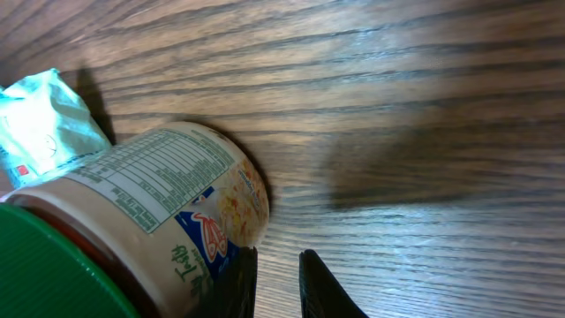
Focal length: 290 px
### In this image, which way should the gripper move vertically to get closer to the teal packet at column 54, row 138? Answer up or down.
Up

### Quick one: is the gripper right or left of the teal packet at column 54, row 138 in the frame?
Right

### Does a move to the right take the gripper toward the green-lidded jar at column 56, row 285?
No

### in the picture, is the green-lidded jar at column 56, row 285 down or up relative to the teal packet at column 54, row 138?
Down

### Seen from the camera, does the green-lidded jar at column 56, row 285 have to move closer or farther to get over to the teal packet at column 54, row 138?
Farther

